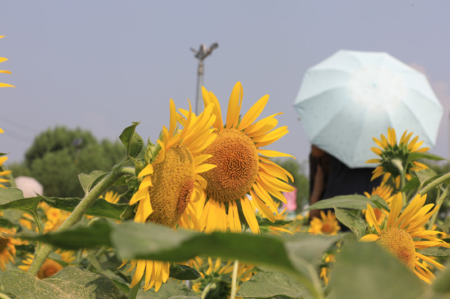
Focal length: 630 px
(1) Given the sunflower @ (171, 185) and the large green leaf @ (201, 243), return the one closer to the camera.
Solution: The large green leaf
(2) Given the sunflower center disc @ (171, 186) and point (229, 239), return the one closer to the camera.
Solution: Point (229, 239)
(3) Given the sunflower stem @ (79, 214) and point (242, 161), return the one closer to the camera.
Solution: The sunflower stem @ (79, 214)
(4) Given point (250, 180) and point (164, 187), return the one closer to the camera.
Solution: Point (164, 187)
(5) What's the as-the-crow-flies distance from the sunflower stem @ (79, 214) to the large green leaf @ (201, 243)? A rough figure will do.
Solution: About 37 cm
